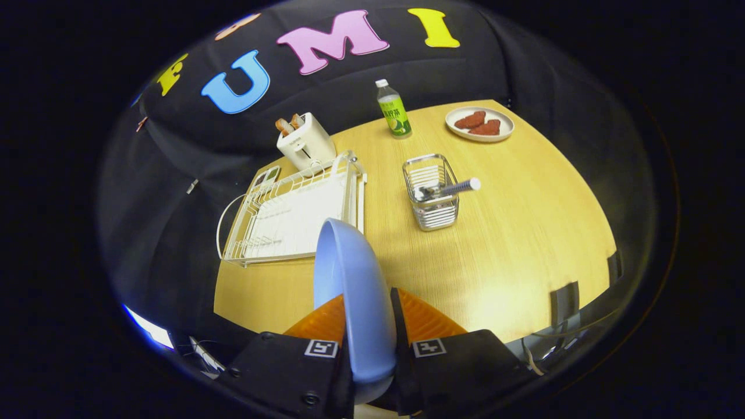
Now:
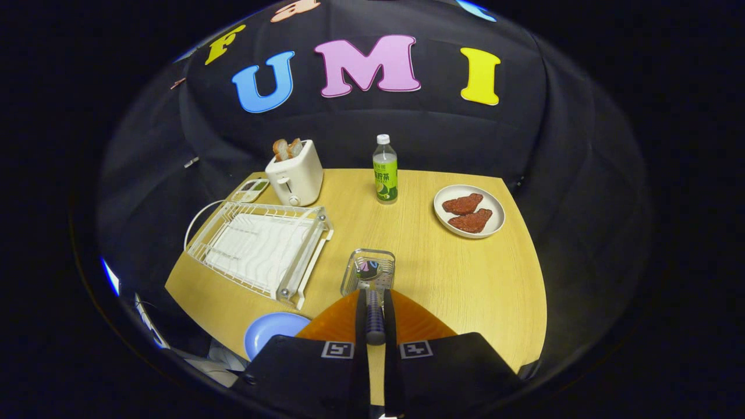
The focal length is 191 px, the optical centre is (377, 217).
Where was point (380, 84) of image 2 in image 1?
[353, 50]
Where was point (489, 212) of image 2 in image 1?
[497, 120]
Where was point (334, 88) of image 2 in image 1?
[311, 65]
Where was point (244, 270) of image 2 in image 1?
[291, 248]
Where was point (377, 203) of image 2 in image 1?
[396, 141]
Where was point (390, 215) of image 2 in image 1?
[412, 144]
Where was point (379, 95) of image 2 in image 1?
[354, 61]
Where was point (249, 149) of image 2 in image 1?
[246, 151]
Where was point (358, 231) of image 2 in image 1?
[390, 167]
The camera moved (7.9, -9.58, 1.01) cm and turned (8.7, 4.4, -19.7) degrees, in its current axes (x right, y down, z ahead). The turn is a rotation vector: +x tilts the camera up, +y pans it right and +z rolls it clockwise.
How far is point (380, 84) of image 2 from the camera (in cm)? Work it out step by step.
In image 1: (353, 50)
Lens distortion: too large to triangulate
Estimated depth ≈ 46.8 cm
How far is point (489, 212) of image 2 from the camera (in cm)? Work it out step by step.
In image 1: (497, 120)
Lens distortion: too large to triangulate
Estimated depth ≈ 42.1 cm
